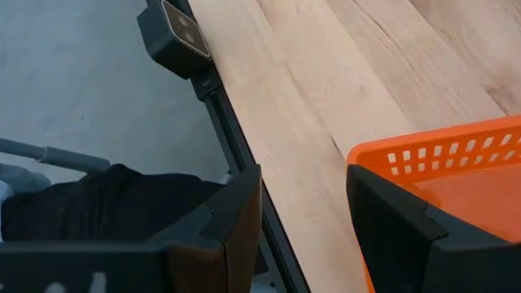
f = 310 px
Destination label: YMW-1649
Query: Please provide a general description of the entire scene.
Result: A gripper with two dark fingers is positioned above the edge of a light wooden table, on which an orange plastic container with slots along its rim is resting. A black, box-shaped device is attached near the table's edge, and a grey floor is visible beyond it. Dark fabric and part of a grey bar can be seen at the left.
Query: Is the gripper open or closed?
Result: Open
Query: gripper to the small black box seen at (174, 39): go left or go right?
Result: Left.
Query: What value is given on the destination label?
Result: YMW-1649
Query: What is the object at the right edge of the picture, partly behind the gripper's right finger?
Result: An orange plastic basket
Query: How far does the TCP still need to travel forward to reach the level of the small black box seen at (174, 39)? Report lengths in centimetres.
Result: About 13.1 cm.
